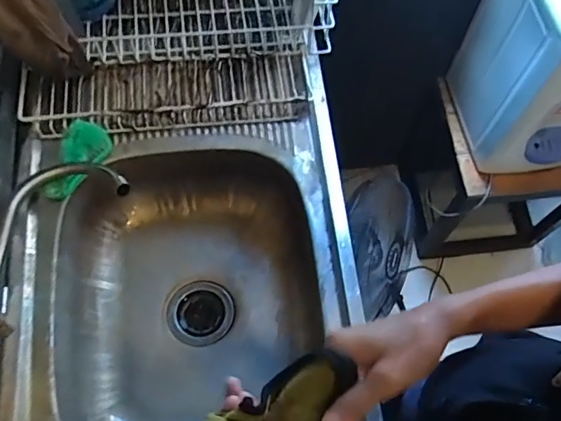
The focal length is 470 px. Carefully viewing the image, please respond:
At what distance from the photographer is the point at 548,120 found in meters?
1.053

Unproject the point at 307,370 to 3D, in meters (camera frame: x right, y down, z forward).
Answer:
(0.020, 0.116, 0.332)

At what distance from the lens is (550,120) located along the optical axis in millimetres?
1054

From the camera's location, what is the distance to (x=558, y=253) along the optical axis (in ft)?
4.941

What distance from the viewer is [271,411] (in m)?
0.343

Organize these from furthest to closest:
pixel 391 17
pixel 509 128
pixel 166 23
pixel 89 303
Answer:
pixel 391 17 > pixel 509 128 > pixel 166 23 > pixel 89 303

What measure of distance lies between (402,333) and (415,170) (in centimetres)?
146.8

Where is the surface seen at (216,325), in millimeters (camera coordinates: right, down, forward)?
(-107, 196, 789)

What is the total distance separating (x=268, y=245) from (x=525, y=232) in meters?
1.074

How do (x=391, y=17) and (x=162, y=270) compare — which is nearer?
(x=162, y=270)

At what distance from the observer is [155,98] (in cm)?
80.8

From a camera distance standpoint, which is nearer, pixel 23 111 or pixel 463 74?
pixel 23 111

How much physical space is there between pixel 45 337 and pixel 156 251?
0.741ft

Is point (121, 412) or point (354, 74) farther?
point (354, 74)

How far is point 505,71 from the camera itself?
1070 mm

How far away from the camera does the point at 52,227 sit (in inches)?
28.64

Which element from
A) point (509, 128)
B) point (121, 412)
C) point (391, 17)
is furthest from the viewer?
point (391, 17)

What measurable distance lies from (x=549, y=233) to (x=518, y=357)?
117.6 cm

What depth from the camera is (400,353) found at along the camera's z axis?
324mm

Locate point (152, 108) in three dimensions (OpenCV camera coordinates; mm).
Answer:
(-205, -160, 813)

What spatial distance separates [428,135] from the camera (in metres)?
1.635

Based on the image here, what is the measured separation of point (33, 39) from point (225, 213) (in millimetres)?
365

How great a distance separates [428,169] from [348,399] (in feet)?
4.989
